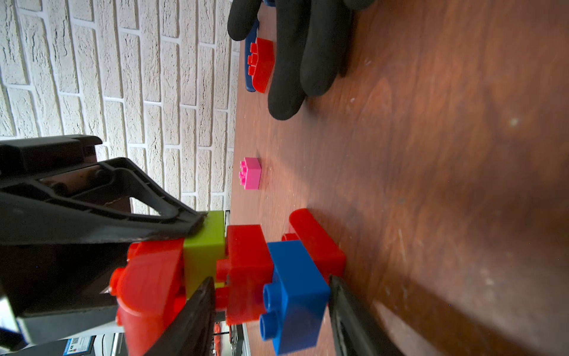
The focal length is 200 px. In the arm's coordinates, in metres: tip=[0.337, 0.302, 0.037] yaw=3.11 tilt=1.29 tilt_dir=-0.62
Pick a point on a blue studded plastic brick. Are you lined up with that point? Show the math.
Blue studded plastic brick: at (295, 296)
Going straight down, the gripper lands at: (275, 288)
Gap right in the image: about 0.022 m
Gap up in the image: about 0.006 m (measured parallel to the ground, though from here the point appears below the landing spot)
Image right, in the arm's axes = (cos(yaw), sin(yaw)) = (cos(3.11), sin(3.11)) = (-1.000, 0.032)
Image up, in the arm's axes = (-sin(yaw), cos(yaw)) = (-0.032, -1.000)
Move = gap right * image right + gap up * image up = 0.022 * (-1.000, 0.032) + 0.006 * (-0.032, -1.000) = (-0.022, -0.005) m
New position = tip + move = (0.337, 0.302) + (-0.022, -0.005) = (0.315, 0.297) m
Distance to move = sqrt((-0.022)^2 + (-0.005)^2) = 0.023 m
Lined up (within 0.02 m)? 0.023 >= 0.02, so no
